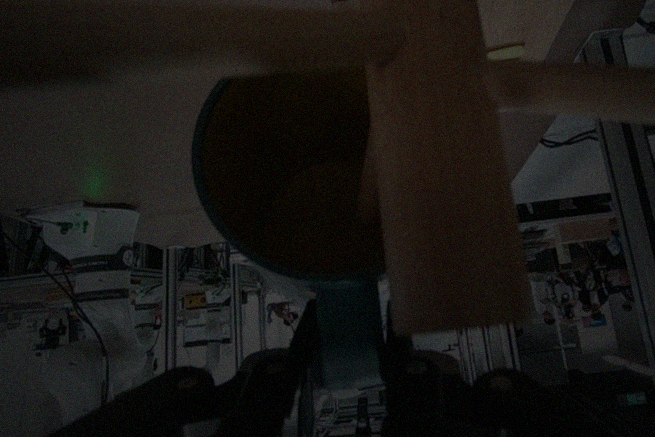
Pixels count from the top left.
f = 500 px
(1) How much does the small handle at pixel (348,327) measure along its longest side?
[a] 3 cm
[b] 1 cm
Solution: a
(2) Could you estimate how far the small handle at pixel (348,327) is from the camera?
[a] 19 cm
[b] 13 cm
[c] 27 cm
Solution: b
